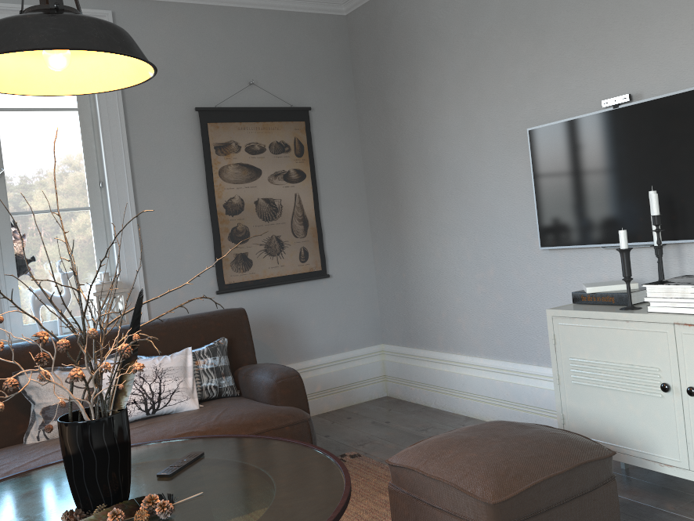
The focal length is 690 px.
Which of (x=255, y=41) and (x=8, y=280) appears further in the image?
(x=255, y=41)

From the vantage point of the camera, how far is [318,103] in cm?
465

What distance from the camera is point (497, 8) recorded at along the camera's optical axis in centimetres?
357

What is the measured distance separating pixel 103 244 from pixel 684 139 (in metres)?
3.01

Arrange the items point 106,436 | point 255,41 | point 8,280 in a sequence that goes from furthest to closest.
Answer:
point 255,41 → point 8,280 → point 106,436

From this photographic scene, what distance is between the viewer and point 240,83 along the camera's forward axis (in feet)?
14.3

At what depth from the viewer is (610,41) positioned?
9.91 feet

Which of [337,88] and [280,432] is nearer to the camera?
[280,432]

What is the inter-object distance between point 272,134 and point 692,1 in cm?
253

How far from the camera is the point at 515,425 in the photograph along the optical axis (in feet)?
7.84

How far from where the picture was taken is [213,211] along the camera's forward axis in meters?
4.22

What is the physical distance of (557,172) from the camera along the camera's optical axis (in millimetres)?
3316

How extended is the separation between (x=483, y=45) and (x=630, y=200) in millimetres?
1235

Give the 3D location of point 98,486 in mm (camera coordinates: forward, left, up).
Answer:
(1822, 645, -586)

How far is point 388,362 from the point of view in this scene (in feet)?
15.6

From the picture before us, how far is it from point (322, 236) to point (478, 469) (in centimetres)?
272

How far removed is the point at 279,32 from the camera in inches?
178

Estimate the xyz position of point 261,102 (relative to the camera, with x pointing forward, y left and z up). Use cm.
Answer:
(443, 55, 101)

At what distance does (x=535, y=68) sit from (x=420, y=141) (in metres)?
1.00

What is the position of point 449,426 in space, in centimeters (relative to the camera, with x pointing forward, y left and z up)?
(395, -58, -94)

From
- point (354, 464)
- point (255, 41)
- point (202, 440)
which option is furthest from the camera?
point (255, 41)

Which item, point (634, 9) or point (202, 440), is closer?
point (202, 440)

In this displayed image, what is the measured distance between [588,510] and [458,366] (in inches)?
81.1
